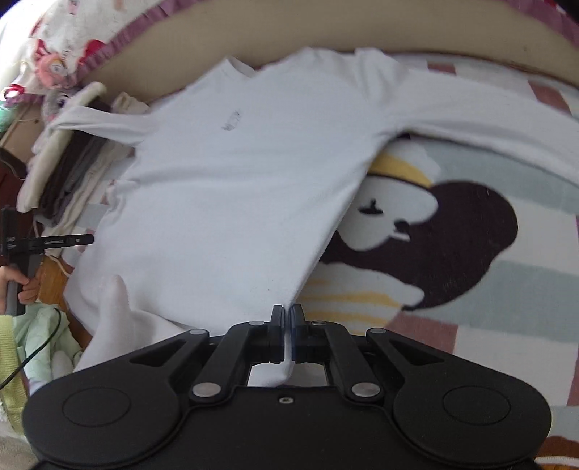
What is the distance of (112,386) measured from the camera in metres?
0.050

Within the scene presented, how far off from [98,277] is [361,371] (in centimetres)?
47.1

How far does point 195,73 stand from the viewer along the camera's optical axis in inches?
21.60

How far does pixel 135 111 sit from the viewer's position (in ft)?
2.080

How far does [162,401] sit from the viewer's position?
1.93 inches

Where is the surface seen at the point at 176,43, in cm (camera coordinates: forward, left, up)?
(45.6, 26.2, 49.2)

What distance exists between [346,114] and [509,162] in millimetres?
215

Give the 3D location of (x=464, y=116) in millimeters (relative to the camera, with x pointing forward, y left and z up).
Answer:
(251, -222, 167)

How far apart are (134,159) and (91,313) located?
377mm

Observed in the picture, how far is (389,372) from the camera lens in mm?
68

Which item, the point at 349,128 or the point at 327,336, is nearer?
the point at 327,336

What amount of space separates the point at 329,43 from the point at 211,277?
45.1 centimetres

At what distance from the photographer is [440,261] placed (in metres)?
0.209

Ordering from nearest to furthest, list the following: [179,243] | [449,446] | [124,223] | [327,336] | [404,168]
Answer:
1. [449,446]
2. [327,336]
3. [404,168]
4. [179,243]
5. [124,223]

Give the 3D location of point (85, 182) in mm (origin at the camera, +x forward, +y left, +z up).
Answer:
(566, 546, 184)

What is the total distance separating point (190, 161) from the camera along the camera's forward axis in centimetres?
40.6

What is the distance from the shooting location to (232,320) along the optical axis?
231 mm

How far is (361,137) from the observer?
0.952 feet

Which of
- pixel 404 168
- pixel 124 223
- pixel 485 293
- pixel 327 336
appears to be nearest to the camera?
pixel 327 336

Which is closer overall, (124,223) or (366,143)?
(366,143)

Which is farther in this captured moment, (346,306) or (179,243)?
(179,243)

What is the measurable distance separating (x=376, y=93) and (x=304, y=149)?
0.466 ft

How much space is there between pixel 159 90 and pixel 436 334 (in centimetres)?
86.8
